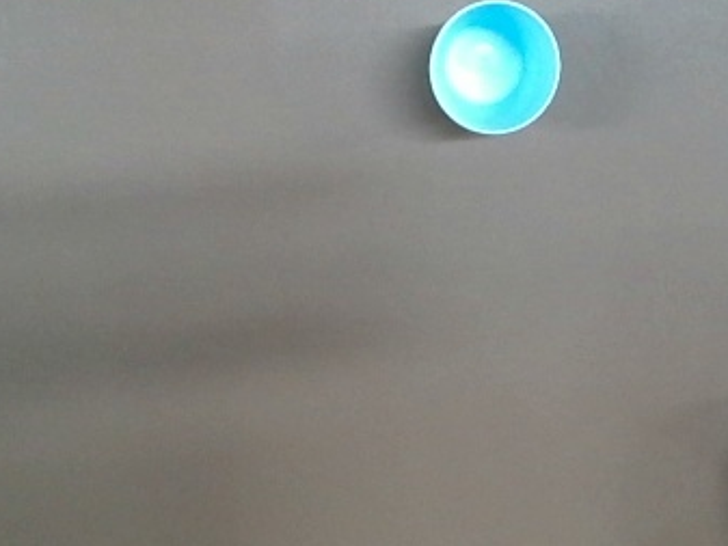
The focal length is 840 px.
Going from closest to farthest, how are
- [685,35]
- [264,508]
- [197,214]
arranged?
[685,35] < [197,214] < [264,508]

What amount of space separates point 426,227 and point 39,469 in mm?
352

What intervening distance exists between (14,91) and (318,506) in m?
0.373

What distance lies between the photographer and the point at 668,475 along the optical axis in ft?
2.075

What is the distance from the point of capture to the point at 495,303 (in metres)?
0.605

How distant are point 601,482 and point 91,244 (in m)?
0.421

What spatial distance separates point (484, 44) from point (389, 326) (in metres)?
0.211

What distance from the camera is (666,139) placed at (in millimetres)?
567

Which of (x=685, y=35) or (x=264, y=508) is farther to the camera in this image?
(x=264, y=508)

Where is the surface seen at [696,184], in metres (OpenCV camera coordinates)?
(0.235, -0.063, 0.574)

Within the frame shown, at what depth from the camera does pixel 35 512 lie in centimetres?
67.0

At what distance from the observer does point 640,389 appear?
61.6 cm

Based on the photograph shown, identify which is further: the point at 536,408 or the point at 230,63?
the point at 536,408

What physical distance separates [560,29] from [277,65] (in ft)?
0.630

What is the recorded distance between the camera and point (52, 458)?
657 millimetres

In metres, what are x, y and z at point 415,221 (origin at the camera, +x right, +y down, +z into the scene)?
(0.038, -0.037, 0.593)

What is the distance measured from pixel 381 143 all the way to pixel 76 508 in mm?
371

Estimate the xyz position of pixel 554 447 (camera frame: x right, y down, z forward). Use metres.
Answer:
(0.147, 0.135, 0.632)

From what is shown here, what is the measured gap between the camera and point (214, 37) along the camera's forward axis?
56.9 cm

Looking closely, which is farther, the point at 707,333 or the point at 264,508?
the point at 264,508

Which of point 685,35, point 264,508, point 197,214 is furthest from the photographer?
point 264,508

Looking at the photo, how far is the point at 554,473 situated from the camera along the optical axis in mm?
637

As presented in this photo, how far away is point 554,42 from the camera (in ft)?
1.680
